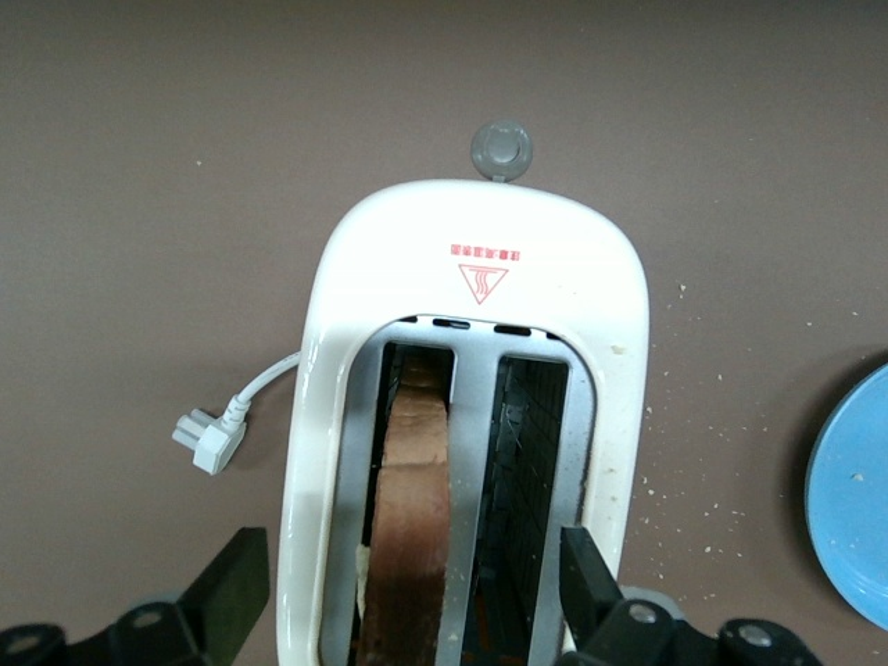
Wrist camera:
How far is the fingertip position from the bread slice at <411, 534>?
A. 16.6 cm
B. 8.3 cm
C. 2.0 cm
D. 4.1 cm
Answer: D
